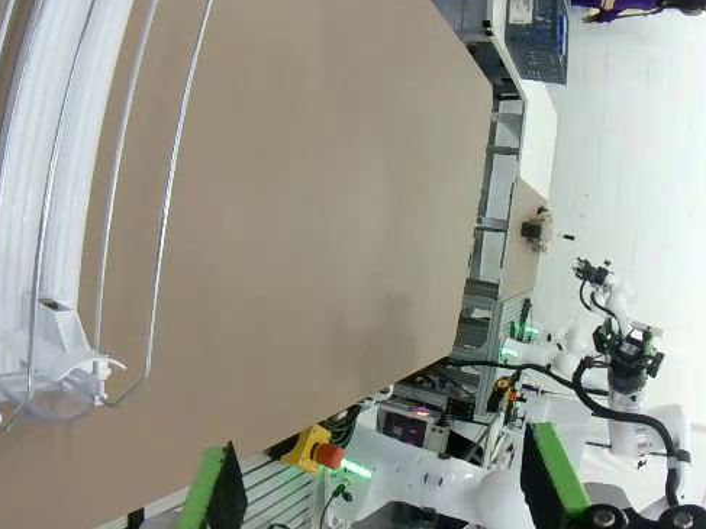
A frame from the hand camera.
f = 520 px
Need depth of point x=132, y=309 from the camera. Looks like 13.5 in.
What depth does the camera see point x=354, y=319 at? Approximately 26.2 in.
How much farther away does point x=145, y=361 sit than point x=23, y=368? Point x=145, y=361 is 3.9 in farther back.
